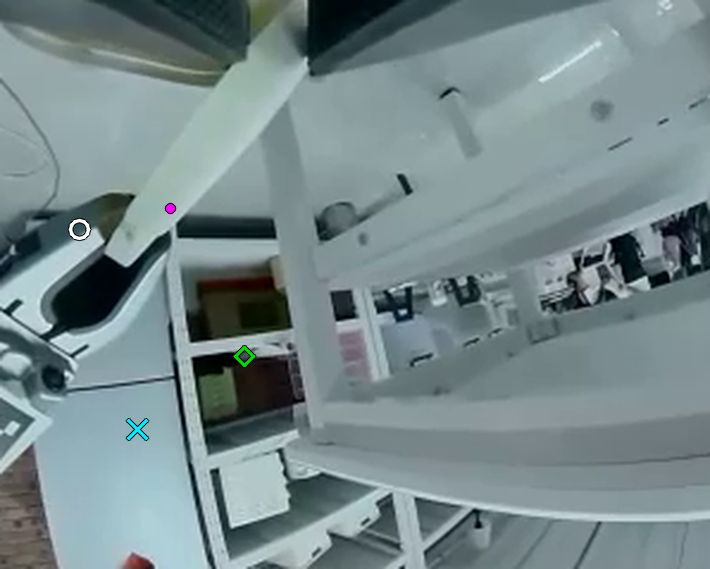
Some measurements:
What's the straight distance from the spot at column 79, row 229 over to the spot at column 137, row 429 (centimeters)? About 128.7cm apart.
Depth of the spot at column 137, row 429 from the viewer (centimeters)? 112.3cm, roughly.
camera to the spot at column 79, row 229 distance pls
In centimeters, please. Estimated at 15.6cm.
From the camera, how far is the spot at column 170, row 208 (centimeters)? Depth: 14.4cm.
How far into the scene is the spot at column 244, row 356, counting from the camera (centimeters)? 174.7cm, roughly.
